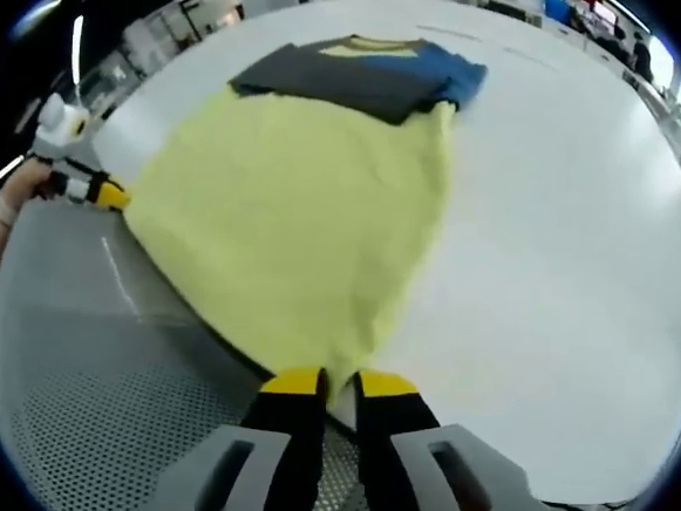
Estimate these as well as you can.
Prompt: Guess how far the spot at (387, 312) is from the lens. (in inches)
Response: 4.9 inches

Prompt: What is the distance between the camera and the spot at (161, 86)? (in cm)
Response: 56.4 centimeters

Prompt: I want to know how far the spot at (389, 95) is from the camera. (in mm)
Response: 200 millimeters

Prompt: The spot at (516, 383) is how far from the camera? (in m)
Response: 0.095 meters

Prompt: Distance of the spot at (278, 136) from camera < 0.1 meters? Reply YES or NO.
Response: NO

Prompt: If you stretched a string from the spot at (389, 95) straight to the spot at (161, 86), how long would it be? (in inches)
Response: 36.0 inches

